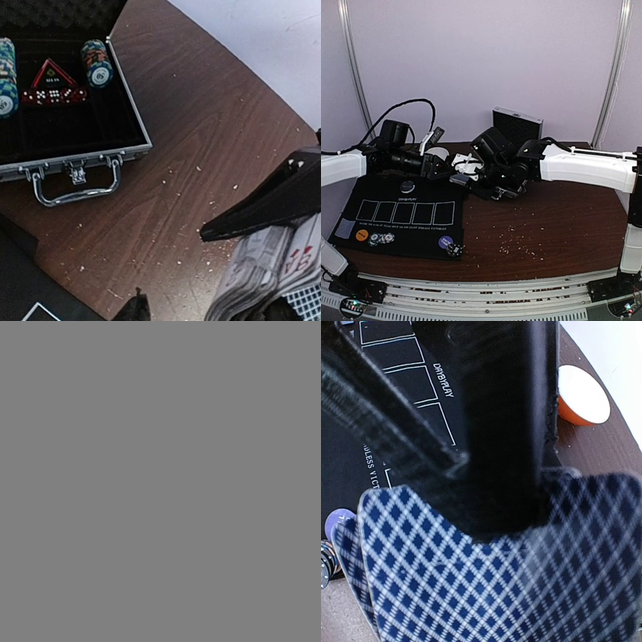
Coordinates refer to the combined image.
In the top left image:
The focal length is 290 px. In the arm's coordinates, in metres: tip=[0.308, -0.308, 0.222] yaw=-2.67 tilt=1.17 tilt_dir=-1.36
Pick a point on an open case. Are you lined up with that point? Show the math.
Open case: pixel (60, 133)
Spot straight below the gripper: (206, 309)
Offset right in the picture ~ -0.093 m
Offset up in the picture ~ 0.205 m
Picture right, in the arm's axes = (cos(yaw), sin(yaw)) = (cos(-2.67), sin(-2.67)) = (-0.891, -0.454)
Picture up, in the arm's axes = (-sin(yaw), cos(yaw)) = (0.454, -0.891)
Move = offset right * picture right + offset up * picture up = -0.093 * (-0.891, -0.454) + 0.205 * (0.454, -0.891) = (0.176, -0.140) m
Target = tip + move = (0.308, -0.308) + (0.176, -0.140) = (0.484, -0.448) m
Distance to move = sqrt(0.176**2 + (-0.140)**2) = 0.225 m
Lined up (within 0.02 m)? 0.225 >= 0.02, so no
